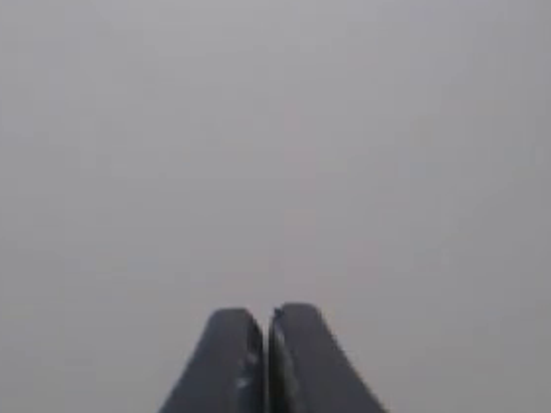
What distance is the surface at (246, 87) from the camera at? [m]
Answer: 0.613 meters, roughly.
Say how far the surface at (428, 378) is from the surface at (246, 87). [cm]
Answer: 23.3 centimeters or so.
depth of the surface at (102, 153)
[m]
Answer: 0.613 meters from the camera.
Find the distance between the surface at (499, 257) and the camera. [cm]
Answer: It's 65.8 centimeters away.
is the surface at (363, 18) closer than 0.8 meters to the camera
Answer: Yes
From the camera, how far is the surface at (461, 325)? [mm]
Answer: About 665 millimeters from the camera.
